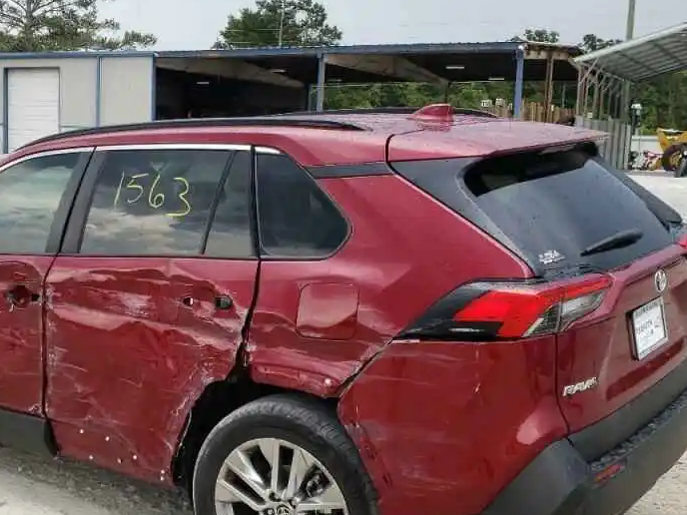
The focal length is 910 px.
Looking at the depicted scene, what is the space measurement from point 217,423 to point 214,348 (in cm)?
30

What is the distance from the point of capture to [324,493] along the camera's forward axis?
2.97m

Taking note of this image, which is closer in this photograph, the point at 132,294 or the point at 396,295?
the point at 396,295

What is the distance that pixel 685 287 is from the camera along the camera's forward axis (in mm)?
3615

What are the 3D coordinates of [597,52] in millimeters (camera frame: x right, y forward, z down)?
(8204, 31072, -6682)

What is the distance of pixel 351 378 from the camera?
9.38 feet

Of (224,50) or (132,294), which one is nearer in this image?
(132,294)

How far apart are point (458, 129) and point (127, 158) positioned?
131 cm

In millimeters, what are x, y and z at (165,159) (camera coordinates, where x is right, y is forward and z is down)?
(-698, 3533, -386)

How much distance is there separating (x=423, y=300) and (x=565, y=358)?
437 millimetres

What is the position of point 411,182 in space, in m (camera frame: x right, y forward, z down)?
(0.21, 2.91, -0.24)

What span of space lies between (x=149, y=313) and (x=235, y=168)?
620 millimetres

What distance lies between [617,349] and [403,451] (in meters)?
0.76

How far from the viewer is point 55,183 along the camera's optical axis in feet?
12.4

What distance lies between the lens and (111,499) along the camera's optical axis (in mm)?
3946

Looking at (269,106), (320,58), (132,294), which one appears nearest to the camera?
(132,294)

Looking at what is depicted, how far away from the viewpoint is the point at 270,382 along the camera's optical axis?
3020mm

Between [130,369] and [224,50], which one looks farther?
[224,50]

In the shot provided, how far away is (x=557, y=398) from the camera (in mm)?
2740

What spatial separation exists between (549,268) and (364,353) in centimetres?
61

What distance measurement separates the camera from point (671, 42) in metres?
31.6

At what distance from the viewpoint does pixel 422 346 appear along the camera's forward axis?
2.75 metres

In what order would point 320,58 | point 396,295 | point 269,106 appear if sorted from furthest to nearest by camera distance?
point 269,106, point 320,58, point 396,295
